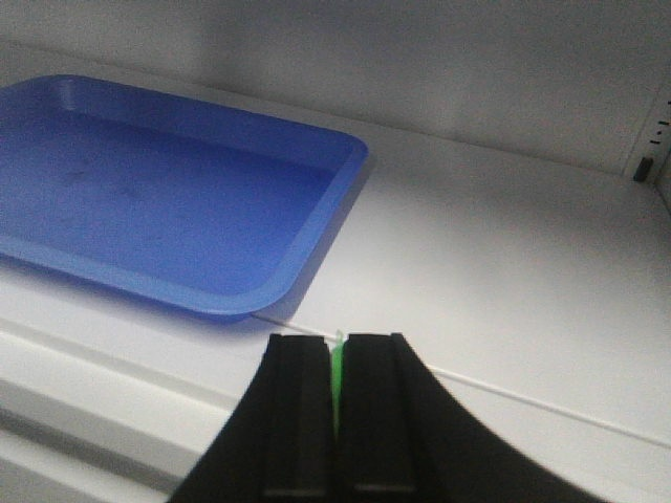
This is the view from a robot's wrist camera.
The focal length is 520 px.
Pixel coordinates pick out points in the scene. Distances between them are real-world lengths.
Distance (pixel [288, 318], pixel [581, 274])	21.9 centimeters
pixel [173, 149] range from camera	46.2 centimeters
depth reading for pixel [288, 318]	29.4 centimeters
depth at pixel [581, 274]	37.3 centimeters
Euclidean distance pixel [56, 417] to pixel [5, 430]	4.2 centimeters
